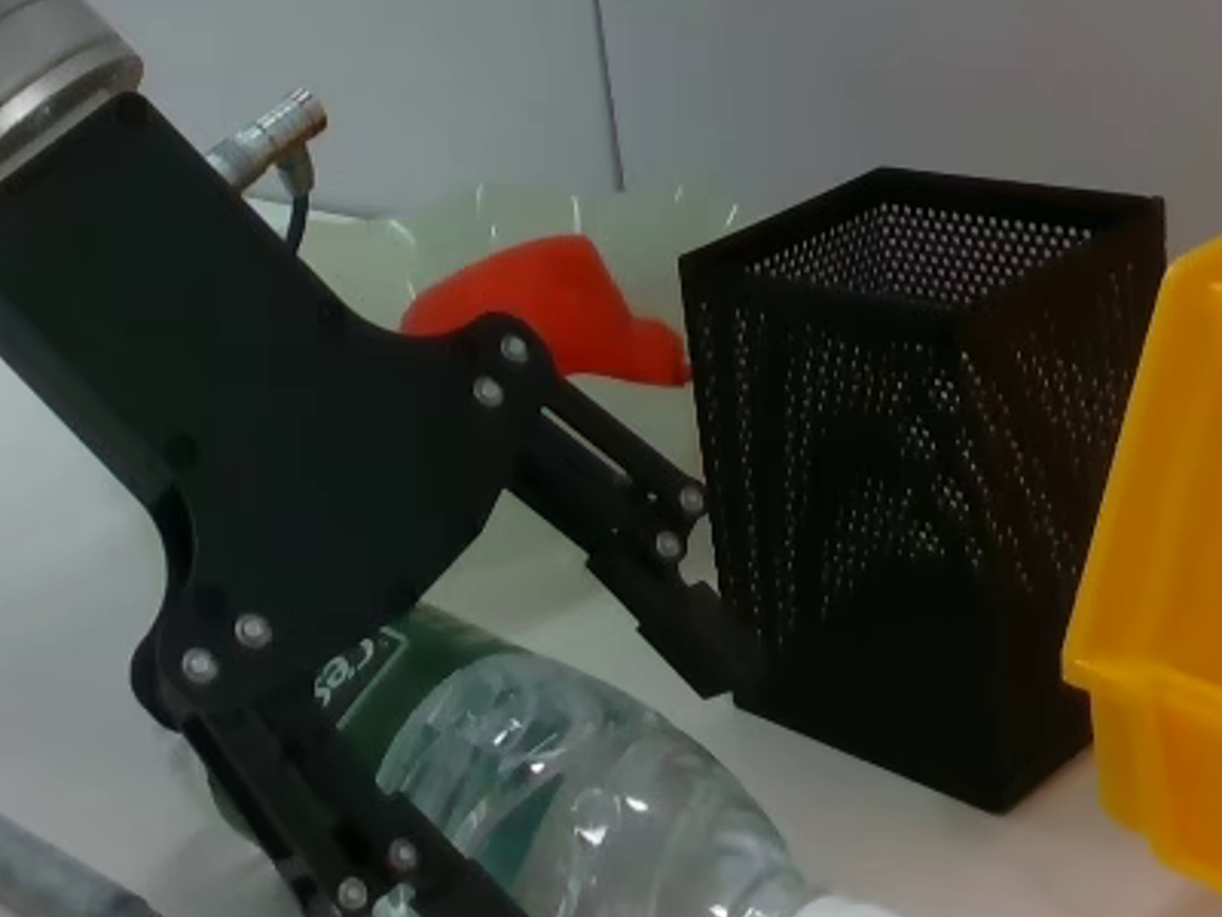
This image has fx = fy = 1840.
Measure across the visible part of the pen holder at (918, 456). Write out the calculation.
Actual span ≈ 13.1 cm
Opposite edges: (869, 758), (932, 175)
Apparent span = √((932 − 869)² + (758 − 175)²) = 586 px
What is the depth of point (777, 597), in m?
0.400
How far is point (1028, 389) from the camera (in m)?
0.354
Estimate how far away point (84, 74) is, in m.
0.277
